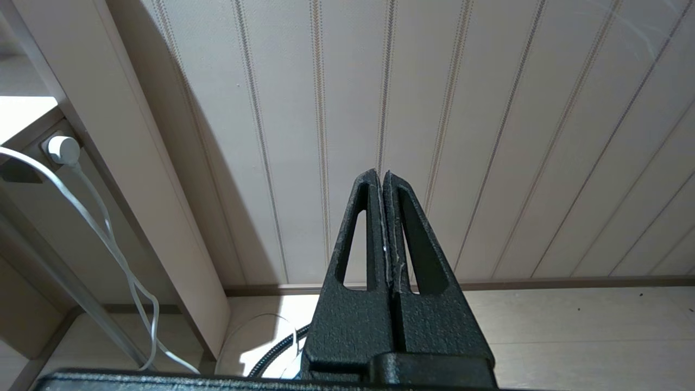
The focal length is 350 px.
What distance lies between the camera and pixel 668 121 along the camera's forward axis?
620 millimetres

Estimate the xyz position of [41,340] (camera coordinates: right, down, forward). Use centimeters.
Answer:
(-79.4, 37.0, 89.1)

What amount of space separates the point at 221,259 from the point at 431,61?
703 millimetres

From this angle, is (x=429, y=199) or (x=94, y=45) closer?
(x=94, y=45)

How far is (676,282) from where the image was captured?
94.4 centimetres

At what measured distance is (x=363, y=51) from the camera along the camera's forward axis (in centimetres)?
54.5

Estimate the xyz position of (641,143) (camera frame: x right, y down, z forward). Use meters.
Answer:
(0.557, -0.103, 0.651)

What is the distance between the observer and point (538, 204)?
76.7cm

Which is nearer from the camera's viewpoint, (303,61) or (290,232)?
(303,61)

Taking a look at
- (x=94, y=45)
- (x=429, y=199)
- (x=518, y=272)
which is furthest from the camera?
(x=518, y=272)

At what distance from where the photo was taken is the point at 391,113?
622 mm

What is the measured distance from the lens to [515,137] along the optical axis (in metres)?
0.648

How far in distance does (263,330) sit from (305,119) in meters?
0.578

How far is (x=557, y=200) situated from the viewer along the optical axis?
758mm

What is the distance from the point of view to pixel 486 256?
896 mm

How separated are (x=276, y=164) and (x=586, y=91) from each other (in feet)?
1.888

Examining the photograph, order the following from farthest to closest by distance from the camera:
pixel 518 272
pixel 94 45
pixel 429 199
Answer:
1. pixel 518 272
2. pixel 429 199
3. pixel 94 45

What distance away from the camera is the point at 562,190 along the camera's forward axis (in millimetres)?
738

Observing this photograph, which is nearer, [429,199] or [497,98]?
[497,98]

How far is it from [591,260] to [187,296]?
3.251ft

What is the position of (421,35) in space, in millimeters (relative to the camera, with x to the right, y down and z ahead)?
(111, -246, 525)

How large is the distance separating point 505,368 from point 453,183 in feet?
1.559

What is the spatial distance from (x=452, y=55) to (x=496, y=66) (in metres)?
0.078
